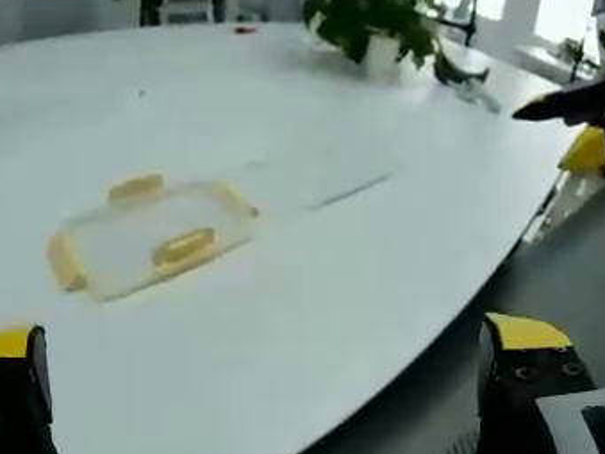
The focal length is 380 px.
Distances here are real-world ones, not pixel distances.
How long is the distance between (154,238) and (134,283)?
0.059 metres

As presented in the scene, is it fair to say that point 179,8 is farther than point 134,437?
Yes

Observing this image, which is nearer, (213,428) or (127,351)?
(213,428)

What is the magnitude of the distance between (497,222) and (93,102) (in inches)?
25.41

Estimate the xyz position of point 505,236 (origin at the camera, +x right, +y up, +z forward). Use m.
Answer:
(0.259, -0.024, 0.435)

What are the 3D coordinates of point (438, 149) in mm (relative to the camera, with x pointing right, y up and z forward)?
(234, 124, 610)

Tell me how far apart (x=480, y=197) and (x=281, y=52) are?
71.4cm

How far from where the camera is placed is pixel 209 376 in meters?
0.245

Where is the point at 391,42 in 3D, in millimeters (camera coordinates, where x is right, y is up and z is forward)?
(219, 421, 793)

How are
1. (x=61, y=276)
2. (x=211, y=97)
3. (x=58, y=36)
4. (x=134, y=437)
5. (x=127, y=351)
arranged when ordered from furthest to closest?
(x=58, y=36)
(x=211, y=97)
(x=61, y=276)
(x=127, y=351)
(x=134, y=437)

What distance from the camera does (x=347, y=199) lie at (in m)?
0.446

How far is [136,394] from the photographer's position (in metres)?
0.219

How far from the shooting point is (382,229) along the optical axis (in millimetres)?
410

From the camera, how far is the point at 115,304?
0.270 m

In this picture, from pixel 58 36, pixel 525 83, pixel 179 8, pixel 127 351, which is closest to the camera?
pixel 127 351

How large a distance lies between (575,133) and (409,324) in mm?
971

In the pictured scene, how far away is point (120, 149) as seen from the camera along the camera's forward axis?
445 millimetres

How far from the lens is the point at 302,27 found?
1.354 m

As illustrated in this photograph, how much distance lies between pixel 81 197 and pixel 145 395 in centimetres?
23.8

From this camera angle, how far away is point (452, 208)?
1.533ft

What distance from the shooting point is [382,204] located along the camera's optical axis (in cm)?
45.0

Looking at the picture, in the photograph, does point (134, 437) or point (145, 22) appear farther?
point (145, 22)

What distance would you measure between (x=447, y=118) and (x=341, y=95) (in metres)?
0.234
